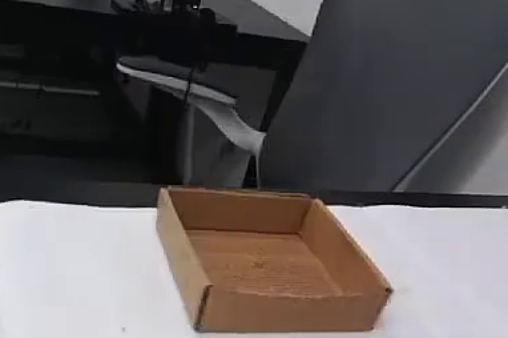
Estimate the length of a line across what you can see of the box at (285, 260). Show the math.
Actual span ≈ 16.1 cm
Opposite edges: (168, 260), (370, 260)
Span in the image = 370 − 168 = 202 px
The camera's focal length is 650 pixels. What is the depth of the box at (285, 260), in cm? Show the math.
Depth = focal length × actual span ÷ span in the image = 650 × 16.1 ÷ 202 = 51.8 cm
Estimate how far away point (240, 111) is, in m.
1.46
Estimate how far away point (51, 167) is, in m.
2.19
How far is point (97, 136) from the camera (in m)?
2.55
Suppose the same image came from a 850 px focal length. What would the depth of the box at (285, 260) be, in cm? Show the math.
Depth = focal length × actual span ÷ span in the image = 850 × 16.1 ÷ 202 = 67.7 cm
